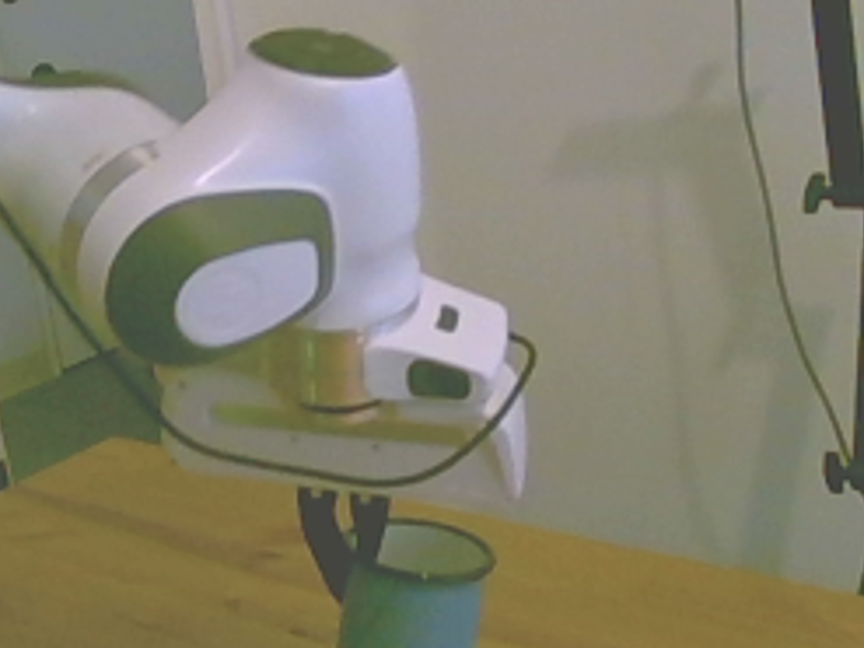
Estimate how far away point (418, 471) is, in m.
0.735
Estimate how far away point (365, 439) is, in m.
0.733
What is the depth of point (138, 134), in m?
0.636
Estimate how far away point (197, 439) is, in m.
0.760
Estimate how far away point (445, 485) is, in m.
0.736
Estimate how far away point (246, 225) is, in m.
0.594
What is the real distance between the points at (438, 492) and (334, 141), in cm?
22.0
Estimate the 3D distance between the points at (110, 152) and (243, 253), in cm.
8.4
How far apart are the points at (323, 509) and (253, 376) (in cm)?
9.7
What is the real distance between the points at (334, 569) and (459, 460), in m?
0.120
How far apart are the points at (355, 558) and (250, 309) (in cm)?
23.4
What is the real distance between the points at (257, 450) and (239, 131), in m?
0.214
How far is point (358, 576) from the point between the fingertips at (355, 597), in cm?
3.1
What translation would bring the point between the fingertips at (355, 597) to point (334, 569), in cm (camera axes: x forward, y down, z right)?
-2.4, -2.1, -1.3
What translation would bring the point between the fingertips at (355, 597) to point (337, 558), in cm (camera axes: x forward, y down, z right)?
-2.9, -2.8, -1.1
